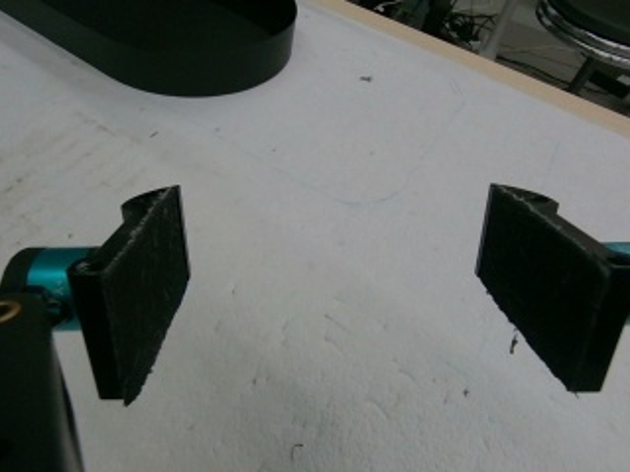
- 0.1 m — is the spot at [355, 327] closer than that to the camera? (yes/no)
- No.
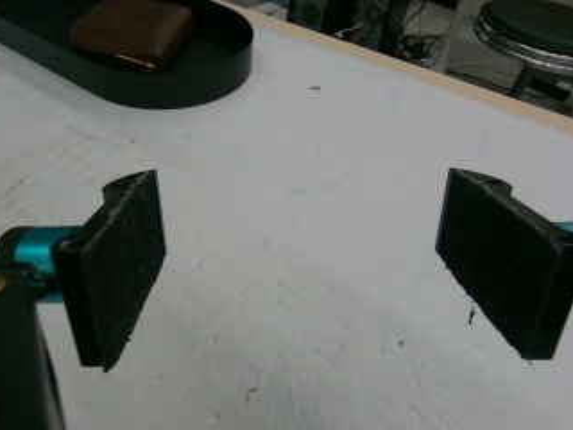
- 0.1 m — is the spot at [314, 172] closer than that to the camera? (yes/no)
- No.
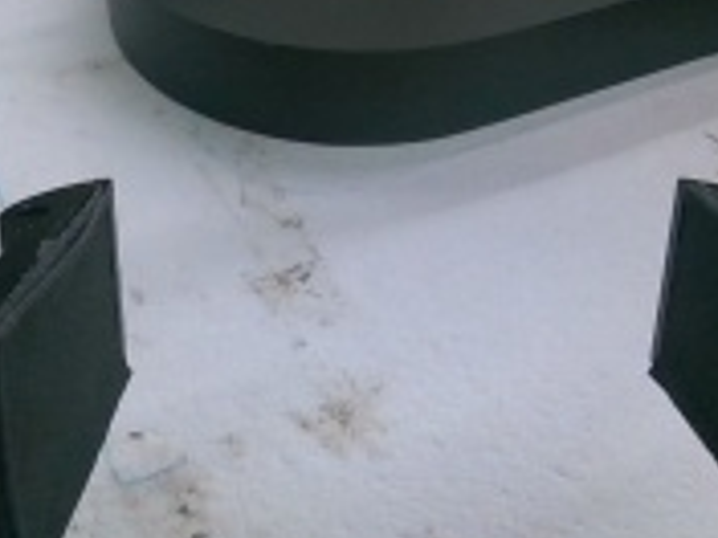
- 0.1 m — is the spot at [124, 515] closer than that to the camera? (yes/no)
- No.
